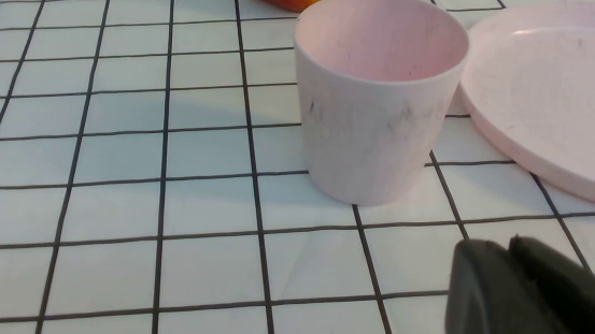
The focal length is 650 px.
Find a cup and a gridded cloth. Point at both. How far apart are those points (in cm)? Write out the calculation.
Cup: pixel (381, 57), depth ~ 33.8 cm
Gridded cloth: pixel (115, 211), depth ~ 32.7 cm
Gap in the image plane ~ 15.6 cm
Depth gap = 33.8 - 32.7 = 1.1 cm
Distance = sqrt(gap in the image plane**2 + depth gap**2) = sqrt(15.6**2 + 1.1**2) = 15.6 cm
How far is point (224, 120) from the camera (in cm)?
38.1
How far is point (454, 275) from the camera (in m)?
0.115
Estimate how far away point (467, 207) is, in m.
0.327
